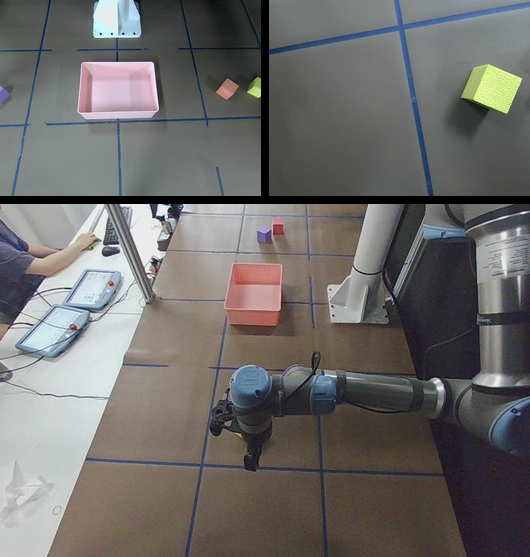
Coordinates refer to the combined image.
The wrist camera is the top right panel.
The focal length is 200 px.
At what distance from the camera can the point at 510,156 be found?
37.4 centimetres

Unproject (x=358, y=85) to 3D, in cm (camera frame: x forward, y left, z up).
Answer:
(36.8, 7.7, 2.3)

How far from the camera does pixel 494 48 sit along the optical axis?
1.199 feet

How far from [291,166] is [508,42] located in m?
0.470

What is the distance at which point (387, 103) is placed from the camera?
1.213 feet

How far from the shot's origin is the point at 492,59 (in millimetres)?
366

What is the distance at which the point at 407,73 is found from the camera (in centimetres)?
36.8

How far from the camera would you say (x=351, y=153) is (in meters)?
0.374

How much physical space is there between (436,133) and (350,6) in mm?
284

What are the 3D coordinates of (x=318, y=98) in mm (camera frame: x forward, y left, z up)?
(369, 151, 0)

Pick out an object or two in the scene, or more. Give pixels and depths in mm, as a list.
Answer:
- yellow-green block (491,88): 308 mm

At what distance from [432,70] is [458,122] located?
0.357 feet

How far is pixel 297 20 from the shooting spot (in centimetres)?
36.3

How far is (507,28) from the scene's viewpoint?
36.4 cm

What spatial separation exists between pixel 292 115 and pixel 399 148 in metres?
0.210
